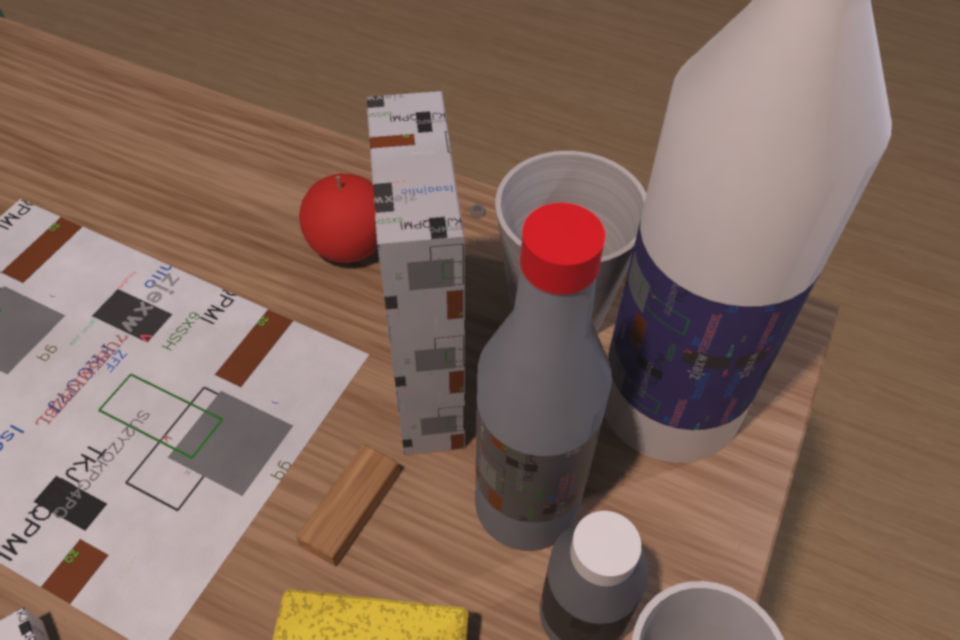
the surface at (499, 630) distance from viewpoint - 45.5 cm
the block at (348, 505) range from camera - 47.9 cm
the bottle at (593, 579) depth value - 38.0 cm
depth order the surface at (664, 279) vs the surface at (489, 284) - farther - the surface at (489, 284)
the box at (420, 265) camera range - 37.4 cm
